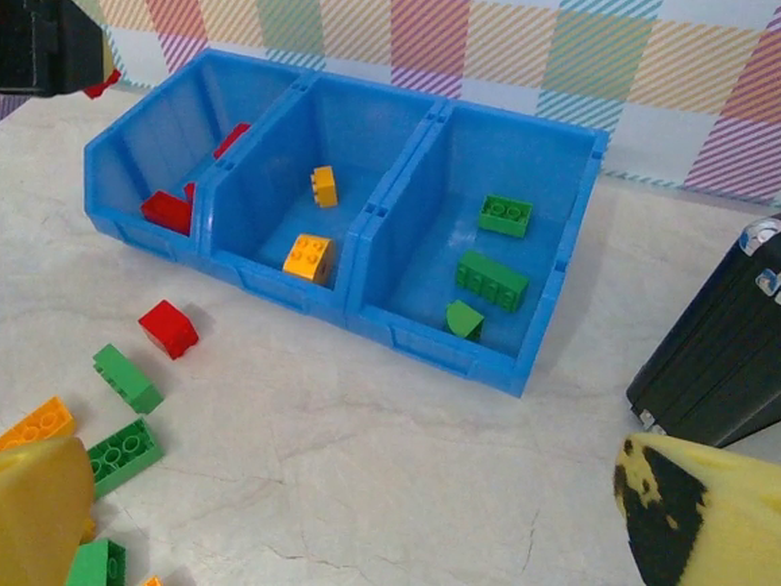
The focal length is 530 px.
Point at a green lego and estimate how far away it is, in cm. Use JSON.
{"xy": [131, 450], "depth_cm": 42.6}
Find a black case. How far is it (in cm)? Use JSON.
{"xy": [707, 389], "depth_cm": 32.5}
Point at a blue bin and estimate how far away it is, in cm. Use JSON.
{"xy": [417, 160], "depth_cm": 46.8}
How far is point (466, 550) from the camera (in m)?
0.37
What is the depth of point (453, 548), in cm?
37.1
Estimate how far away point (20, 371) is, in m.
0.49
